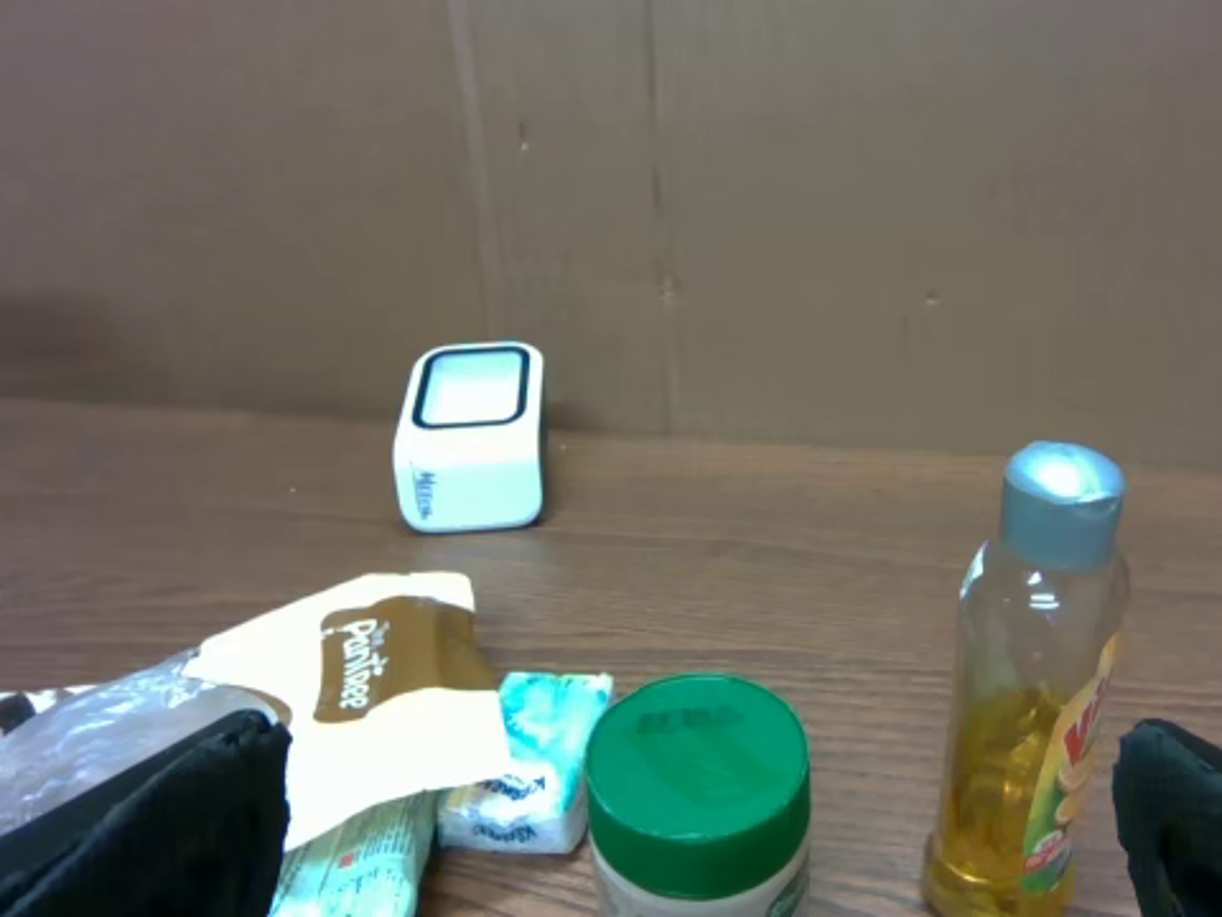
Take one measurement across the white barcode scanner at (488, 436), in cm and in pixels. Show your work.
Physical span ≈ 9.1 cm
Edge pixels: (395, 436), (543, 436)
Span in pixels = 543 − 395 = 148 px
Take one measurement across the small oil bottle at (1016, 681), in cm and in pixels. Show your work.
Physical span ≈ 4.0 cm
Edge pixels: (955, 673), (1101, 692)
Span in pixels = √((1101 − 955)² + (692 − 673)²) = 147 px
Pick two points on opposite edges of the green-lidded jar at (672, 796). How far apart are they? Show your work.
Physical span ≈ 5.9 cm
Edge pixels: (589, 796), (808, 796)
Span in pixels = 808 − 589 = 219 px
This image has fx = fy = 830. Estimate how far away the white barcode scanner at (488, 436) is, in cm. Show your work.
Distance = focal length × physical span / span in pixels = 830 × 9.1 / 148 = 51.0 cm
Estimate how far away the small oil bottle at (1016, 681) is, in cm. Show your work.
Distance = focal length × physical span / span in pixels = 830 × 4.0 / 147 = 22.6 cm
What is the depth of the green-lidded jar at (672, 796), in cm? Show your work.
Distance = focal length × physical span / span in pixels = 830 × 5.9 / 219 = 22.4 cm
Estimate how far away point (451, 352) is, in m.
0.570
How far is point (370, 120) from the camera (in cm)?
60.9
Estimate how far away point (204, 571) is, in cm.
49.1
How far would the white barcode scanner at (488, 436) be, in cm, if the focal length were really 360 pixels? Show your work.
Distance = focal length × physical span / span in pixels = 360 × 9.1 / 148 = 22.1 cm
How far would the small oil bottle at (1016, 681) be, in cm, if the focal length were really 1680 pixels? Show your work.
Distance = focal length × physical span / span in pixels = 1680 × 4.0 / 147 = 45.7 cm
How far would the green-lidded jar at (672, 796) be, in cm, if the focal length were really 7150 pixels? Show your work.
Distance = focal length × physical span / span in pixels = 7150 × 5.9 / 219 = 192.6 cm
